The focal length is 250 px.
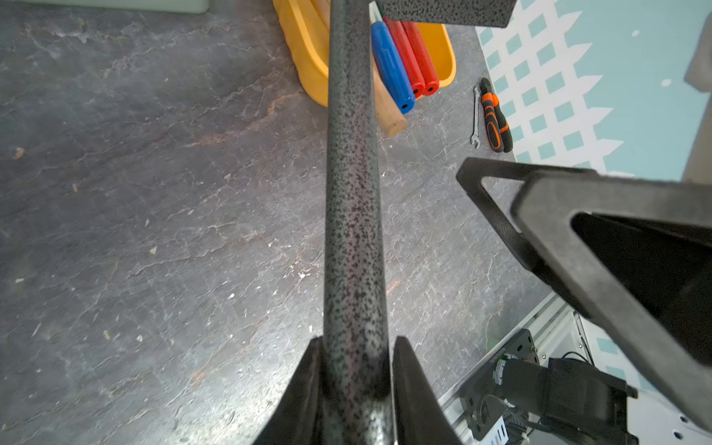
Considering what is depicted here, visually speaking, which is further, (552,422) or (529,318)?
(529,318)

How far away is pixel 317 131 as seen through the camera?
323 mm

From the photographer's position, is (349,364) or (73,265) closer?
(349,364)

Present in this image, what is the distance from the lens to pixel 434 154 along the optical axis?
0.431 meters

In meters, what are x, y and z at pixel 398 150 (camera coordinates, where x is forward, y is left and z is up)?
(0.390, -0.063, 0.098)

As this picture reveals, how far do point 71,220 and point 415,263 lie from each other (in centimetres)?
36.1

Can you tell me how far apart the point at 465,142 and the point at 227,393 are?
503 millimetres

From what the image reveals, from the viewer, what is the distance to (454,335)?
0.378 m

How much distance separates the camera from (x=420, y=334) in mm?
347

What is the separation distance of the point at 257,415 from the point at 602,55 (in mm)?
745

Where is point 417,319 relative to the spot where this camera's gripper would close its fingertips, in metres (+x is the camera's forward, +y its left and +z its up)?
(0.255, -0.083, -0.085)

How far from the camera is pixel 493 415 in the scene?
0.373m

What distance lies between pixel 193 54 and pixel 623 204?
1.167 feet

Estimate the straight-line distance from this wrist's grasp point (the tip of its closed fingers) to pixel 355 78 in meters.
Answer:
0.112

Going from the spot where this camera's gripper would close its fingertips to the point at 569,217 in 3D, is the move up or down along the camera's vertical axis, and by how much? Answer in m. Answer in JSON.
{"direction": "up", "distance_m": 0.050}

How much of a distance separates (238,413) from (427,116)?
458 mm

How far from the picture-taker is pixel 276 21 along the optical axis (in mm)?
321

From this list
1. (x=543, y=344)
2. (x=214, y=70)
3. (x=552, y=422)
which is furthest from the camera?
(x=543, y=344)

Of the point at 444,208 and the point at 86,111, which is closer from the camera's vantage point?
the point at 86,111

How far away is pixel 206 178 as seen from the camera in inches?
9.90

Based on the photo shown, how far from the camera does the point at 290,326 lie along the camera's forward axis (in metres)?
0.266

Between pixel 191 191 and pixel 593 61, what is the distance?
0.694 meters

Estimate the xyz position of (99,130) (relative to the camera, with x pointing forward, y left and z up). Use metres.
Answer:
(0.217, 0.227, 0.071)

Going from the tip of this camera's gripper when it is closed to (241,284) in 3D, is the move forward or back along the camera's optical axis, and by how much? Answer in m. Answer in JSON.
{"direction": "forward", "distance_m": 0.155}

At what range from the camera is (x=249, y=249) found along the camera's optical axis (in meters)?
0.260

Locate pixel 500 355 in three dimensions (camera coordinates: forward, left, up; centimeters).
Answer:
(40.8, -23.3, -21.2)

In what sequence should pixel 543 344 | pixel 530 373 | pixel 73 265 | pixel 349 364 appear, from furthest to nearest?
pixel 543 344, pixel 530 373, pixel 73 265, pixel 349 364
